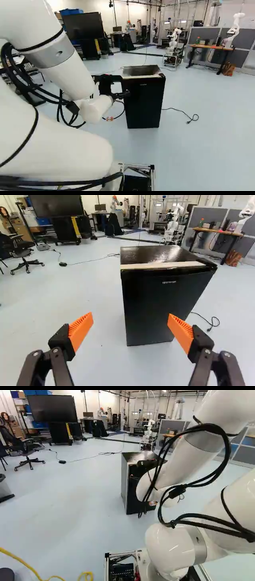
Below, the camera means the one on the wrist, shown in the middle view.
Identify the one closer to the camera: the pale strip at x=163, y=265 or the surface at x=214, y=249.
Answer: pale strip at x=163, y=265
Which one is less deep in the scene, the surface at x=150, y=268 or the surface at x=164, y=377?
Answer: surface at x=150, y=268
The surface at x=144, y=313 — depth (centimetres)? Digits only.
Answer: 60.9
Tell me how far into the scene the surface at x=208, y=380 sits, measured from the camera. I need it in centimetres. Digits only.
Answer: 7.7
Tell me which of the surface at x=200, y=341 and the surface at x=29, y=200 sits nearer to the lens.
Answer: surface at x=200, y=341
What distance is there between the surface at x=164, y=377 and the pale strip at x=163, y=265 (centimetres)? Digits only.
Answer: 84.4
